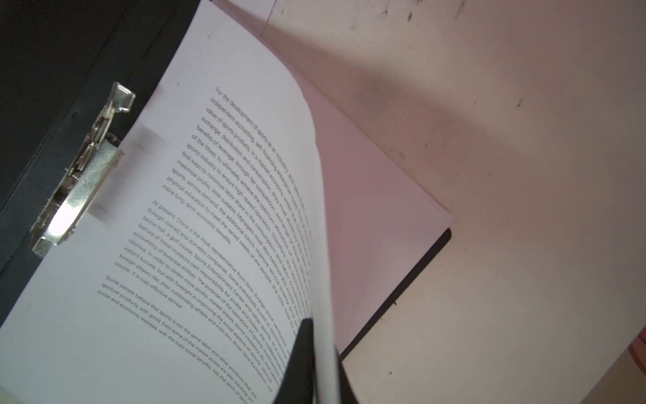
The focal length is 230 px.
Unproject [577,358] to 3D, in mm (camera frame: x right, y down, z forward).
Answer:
(226, 123, 191)

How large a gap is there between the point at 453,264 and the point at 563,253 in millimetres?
88

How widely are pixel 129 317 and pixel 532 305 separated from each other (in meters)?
0.32

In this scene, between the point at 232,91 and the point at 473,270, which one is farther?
the point at 473,270

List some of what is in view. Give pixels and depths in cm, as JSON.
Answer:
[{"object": "top printed sheet", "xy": [195, 224], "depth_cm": 16.2}, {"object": "metal spine clip", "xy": [80, 185], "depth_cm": 14.3}]

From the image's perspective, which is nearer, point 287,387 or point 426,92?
point 287,387

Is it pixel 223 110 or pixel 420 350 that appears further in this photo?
pixel 420 350

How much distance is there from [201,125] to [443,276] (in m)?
0.21

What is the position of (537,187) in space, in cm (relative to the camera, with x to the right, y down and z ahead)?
(17.0, -1.0, 16.9)

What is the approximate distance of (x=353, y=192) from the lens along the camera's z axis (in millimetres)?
164

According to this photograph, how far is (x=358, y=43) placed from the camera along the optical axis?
0.496 ft

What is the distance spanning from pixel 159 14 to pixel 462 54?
200 mm

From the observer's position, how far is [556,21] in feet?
0.51

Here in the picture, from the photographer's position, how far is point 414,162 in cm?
16.3

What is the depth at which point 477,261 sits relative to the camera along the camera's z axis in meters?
0.17

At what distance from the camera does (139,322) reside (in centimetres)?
17.2

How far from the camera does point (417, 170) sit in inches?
6.46

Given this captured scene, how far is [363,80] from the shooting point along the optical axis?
154 millimetres
